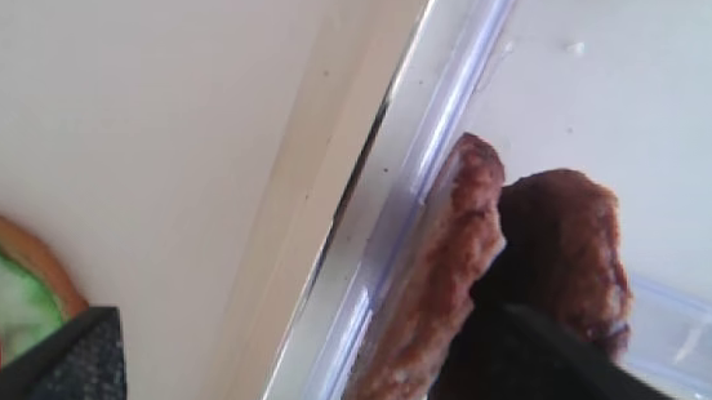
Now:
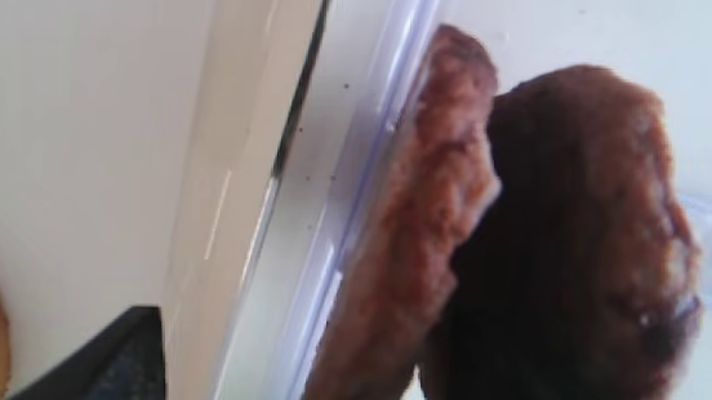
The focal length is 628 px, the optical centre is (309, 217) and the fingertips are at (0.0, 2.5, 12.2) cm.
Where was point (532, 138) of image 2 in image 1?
[527, 215]
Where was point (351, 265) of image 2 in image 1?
[399, 290]
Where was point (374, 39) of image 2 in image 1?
[411, 137]
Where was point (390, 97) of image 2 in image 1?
[422, 180]
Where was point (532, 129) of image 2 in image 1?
[527, 209]
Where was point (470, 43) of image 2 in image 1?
[486, 147]
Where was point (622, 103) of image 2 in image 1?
[588, 196]
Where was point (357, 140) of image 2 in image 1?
[392, 211]
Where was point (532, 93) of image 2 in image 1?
[527, 185]
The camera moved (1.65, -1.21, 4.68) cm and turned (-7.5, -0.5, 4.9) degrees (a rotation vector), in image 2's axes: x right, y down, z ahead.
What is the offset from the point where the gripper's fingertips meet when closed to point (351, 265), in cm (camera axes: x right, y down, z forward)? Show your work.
Match in image 1: (399, 290)
Lens distortion: small
With the camera's turn undone = (399, 290) rotated by (7.5, 0.5, -4.9) degrees = (406, 199)
Disparity in y = 199 - 265 = -66 px
Pixels from centre = 199 - 217 = -18 px
Depth = (focal length × move down - pixels from centre × move ahead) / disparity = (628 × (-1.21) - (-18) × 4.68) / (-66) = (-759.88 - (-84.24)) / (-66) = -675.64 / (-66) = 10.2 cm
Right of the camera = (x - centre x) × depth / focal length = (351 - 309) × 10.2 / 628 = 0.7 cm
Down from the camera = (y - centre y) × depth / focal length = (265 - 217) × 10.2 / 628 = 0.8 cm
Offset = (right, down, depth) - fingertips = (0.7, 0.8, 10.2) - (0.0, 2.5, 12.2) = (0.7, -1.7, -2.0) cm
Would the fingertips close on that exact spot? no
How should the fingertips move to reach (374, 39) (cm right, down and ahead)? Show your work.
Match in image 1: (411, 137)
Lens distortion: small
With the camera's turn undone = (411, 137) rotated by (7.5, 0.5, -4.9) degrees = (408, 42)
Disparity in x = 408 - 374 = 34 px
Pixels from centre = 408 - 309 = 99 px
Depth = (focal length × move right - pixels from centre × move ahead) / disparity = (628 × 1.65 - 99 × 4.68) / 34 = (1036.2 - 463.32) / 34 = 572.88 / 34 = 16.8 cm
Right of the camera = (x - centre x) × depth / focal length = (374 - 309) × 16.8 / 628 = 1.7 cm
Down from the camera = (y - centre y) × depth / focal length = (39 - 217) × 16.8 / 628 = -4.8 cm
Offset = (right, down, depth) - fingertips = (1.7, -4.8, 16.8) - (0.0, 2.5, 12.2) = (1.7, -7.3, 4.6) cm
Would the fingertips close on that exact spot? no
